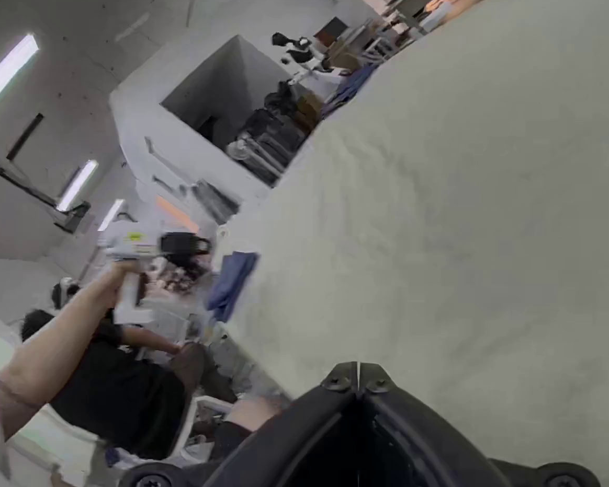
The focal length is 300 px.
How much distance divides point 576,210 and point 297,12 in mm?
6386

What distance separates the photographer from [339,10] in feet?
15.975

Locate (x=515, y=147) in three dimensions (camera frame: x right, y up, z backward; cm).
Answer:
(19.4, 9.1, -21.9)

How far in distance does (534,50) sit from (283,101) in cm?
485.1

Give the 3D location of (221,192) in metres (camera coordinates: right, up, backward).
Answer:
(-1.321, 0.795, -4.573)

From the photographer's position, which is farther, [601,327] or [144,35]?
[144,35]

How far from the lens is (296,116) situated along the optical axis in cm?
480.2

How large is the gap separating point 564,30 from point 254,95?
6.099 m

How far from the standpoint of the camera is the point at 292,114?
4.769 meters

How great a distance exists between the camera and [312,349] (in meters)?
0.318

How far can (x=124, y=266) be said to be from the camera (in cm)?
52.5

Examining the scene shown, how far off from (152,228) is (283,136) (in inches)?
187.90

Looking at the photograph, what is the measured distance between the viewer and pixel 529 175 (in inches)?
7.51

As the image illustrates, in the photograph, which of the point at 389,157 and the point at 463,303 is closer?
the point at 463,303

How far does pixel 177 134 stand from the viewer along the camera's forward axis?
4038 millimetres

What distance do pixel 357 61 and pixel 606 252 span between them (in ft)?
16.243

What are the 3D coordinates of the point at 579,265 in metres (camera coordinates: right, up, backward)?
(0.157, -0.014, -0.121)

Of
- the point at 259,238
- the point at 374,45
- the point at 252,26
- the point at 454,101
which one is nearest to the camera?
the point at 454,101

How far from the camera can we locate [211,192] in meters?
4.540

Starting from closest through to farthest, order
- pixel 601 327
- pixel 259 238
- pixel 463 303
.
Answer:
pixel 601 327, pixel 463 303, pixel 259 238

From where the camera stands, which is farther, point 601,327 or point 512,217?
point 512,217

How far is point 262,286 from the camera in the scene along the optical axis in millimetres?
587

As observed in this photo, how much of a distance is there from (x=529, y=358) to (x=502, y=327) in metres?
0.029
